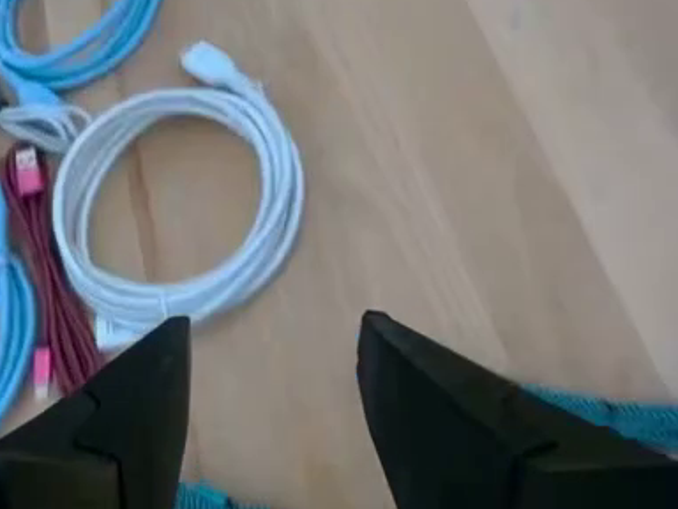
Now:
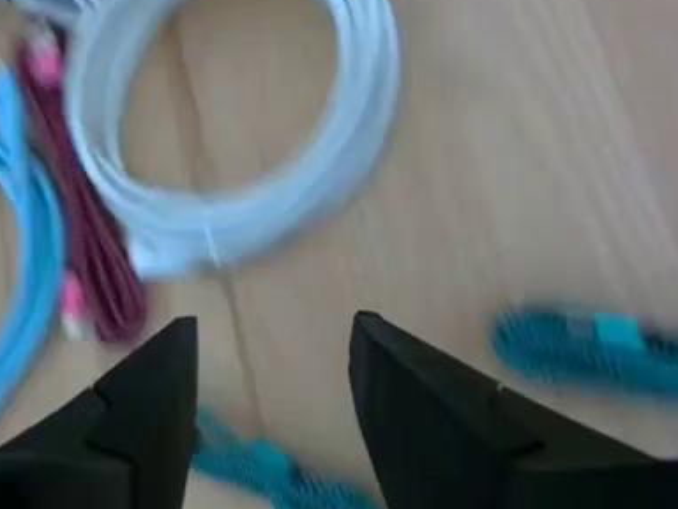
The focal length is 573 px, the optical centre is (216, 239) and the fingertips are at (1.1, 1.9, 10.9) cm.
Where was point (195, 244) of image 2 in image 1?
[151, 320]
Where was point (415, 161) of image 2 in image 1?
[316, 258]
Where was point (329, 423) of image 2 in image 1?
[255, 467]
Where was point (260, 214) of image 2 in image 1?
[204, 296]
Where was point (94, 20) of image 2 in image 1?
[74, 146]
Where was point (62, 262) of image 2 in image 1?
[33, 338]
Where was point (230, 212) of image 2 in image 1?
[180, 295]
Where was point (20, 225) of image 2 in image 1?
out of view
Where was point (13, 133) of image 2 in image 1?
out of view
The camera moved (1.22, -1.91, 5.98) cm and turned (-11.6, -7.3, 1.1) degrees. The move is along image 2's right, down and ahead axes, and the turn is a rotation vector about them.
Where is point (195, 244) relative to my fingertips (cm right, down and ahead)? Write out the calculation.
Match in image 1: (151, 320)
Lens distortion: small
Corrected for the turn = (151, 320) rotated by (11.6, 7.3, -1.1) degrees = (225, 204)
Parallax in y = 204 - 244 = -40 px
Pixels from centre = 204 - 239 = -35 px
Depth = (focal length × move down - pixels from centre × move ahead) / parallax = (573 × (-1.91) - (-35) × 5.98) / (-40) = (-1094.43 - (-209.3)) / (-40) = -885.13 / (-40) = 22.1 cm
Right of the camera = (x - centre x) × depth / focal length = (195 - 216) × 22.1 / 573 = -0.8 cm
Down from the camera = (y - centre y) × depth / focal length = (244 - 239) × 22.1 / 573 = 0.2 cm
From the fingertips = (right, down, depth) - fingertips = (-0.8, 0.2, 22.1) - (1.1, 1.9, 10.9) = (-1.9, -1.7, 11.2) cm
Between the fingers? no
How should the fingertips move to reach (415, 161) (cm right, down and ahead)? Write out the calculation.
Match in image 1: (316, 258)
Lens distortion: small
Corrected for the turn = (316, 258) rotated by (11.6, 7.3, -1.1) degrees = (395, 137)
Parallax in y = 137 - 161 = -24 px
Pixels from centre = 137 - 239 = -102 px
Depth = (focal length × move down - pixels from centre × move ahead) / parallax = (573 × (-1.91) - (-102) × 5.98) / (-24) = (-1094.43 - (-609.96)) / (-24) = -484.47 / (-24) = 20.2 cm
Right of the camera = (x - centre x) × depth / focal length = (415 - 216) × 20.2 / 573 = 7.0 cm
Down from the camera = (y - centre y) × depth / focal length = (161 - 239) × 20.2 / 573 = -2.7 cm
From the fingertips = (right, down, depth) - fingertips = (7.0, -2.7, 20.2) - (1.1, 1.9, 10.9) = (5.9, -4.6, 9.3) cm
Between the fingers? no
